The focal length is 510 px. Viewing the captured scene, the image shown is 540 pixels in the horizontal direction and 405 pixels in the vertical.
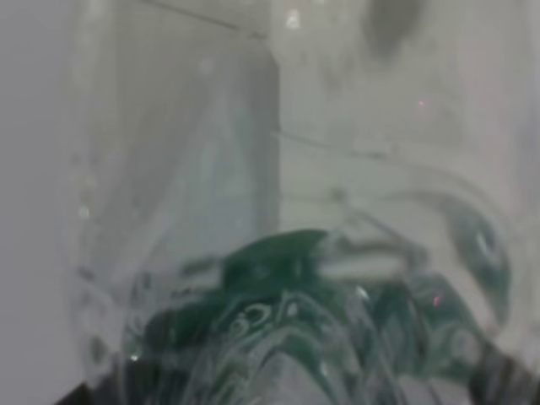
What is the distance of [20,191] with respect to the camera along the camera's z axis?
358mm

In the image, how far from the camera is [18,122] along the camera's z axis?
0.356m

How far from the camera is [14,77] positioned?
355 millimetres

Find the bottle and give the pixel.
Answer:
(288, 253)
